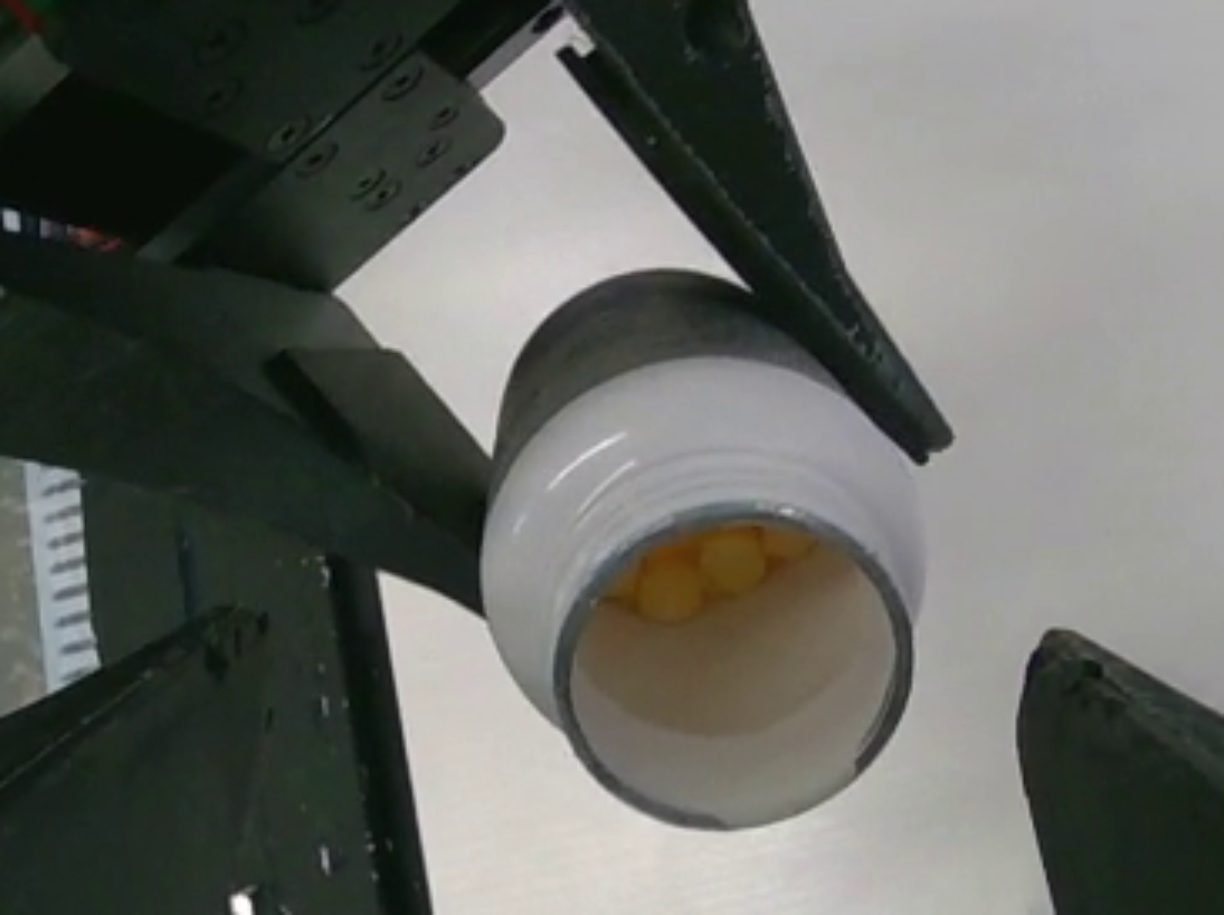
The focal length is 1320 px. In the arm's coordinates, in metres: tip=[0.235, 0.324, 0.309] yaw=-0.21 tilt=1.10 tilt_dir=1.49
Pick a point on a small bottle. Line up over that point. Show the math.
Small bottle: pixel (779, 611)
Going straight down, the gripper lands at: (637, 649)
Gap right in the image ≈ 0.018 m
Gap up in the image ≈ 0.004 m
Image right, in the arm's axes = (cos(yaw), sin(yaw)) = (cos(-0.21), sin(-0.21)) = (0.978, -0.208)
Image up, in the arm's axes = (-sin(yaw), cos(yaw)) = (0.208, 0.978)
Move = gap right × image right + gap up × image up = 0.018 × (0.978, -0.208) + 0.004 × (0.208, 0.978) = (0.018, 0.000) m
Goal = tip + move = (0.235, 0.324) + (0.018, 0.000) = (0.253, 0.324) m
Distance to move = √(0.018² + 0.000²) = 0.018 m
Lined up before moving (within 0.02 m)? 0.018 < 0.02, so yes
